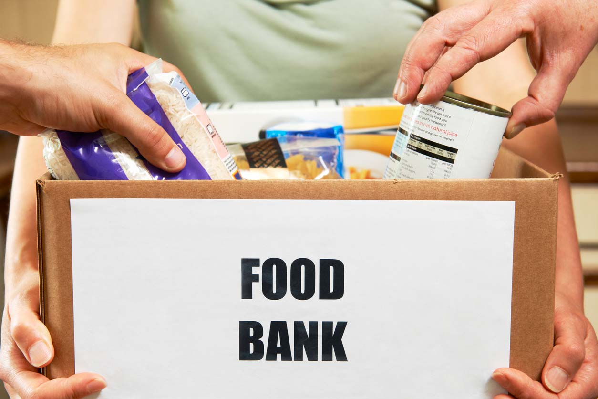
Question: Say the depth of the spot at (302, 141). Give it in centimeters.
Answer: 94.4 cm.

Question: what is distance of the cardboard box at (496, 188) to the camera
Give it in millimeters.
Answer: 647 mm.

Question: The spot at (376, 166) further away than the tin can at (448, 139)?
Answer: Yes.

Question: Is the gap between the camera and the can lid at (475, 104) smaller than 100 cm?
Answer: Yes.

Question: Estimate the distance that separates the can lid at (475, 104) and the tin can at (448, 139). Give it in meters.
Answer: 0.043 m.

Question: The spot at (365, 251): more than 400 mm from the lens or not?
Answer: Yes.

